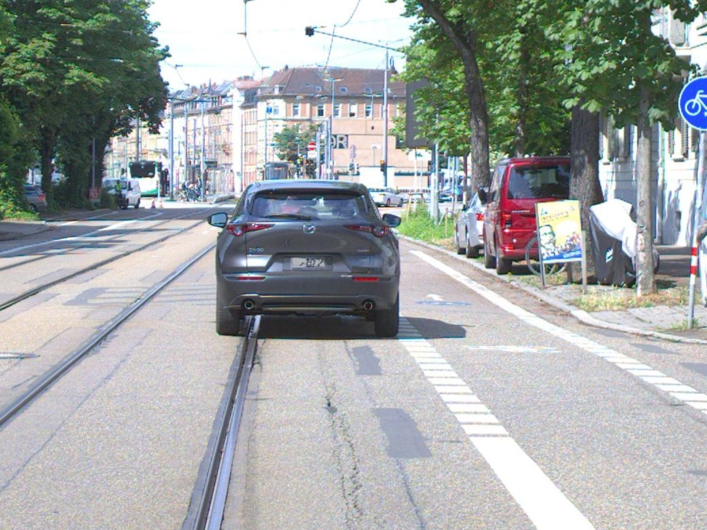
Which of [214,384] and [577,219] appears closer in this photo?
[214,384]

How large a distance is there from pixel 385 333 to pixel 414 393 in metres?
6.51

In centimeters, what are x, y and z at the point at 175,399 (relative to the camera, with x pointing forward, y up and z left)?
(1622, -92, 123)

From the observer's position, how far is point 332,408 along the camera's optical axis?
15.7m

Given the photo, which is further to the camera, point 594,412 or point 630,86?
point 630,86

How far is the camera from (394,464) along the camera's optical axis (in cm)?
1263

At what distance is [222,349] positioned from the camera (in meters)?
20.6

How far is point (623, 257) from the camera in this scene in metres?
34.9

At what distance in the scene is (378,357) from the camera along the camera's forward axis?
20.1 metres

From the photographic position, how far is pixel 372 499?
1129cm

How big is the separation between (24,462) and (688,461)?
3.66 m

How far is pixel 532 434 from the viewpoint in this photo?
14193mm

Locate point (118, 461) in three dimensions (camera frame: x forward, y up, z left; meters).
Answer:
(12.59, -1.05, 1.26)

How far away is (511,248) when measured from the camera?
4182 cm

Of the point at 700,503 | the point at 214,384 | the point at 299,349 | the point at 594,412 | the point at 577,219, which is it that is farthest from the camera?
the point at 577,219

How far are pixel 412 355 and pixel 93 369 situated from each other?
3.06 m

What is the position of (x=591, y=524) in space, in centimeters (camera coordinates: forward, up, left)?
(1048, -115, -106)

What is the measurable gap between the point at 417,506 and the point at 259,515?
2.82 ft

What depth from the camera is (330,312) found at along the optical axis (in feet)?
74.6

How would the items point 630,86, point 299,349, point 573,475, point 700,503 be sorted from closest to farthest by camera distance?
1. point 700,503
2. point 573,475
3. point 299,349
4. point 630,86

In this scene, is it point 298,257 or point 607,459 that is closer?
point 607,459

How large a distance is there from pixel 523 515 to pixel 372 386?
22.2ft

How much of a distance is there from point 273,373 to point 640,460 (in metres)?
5.82
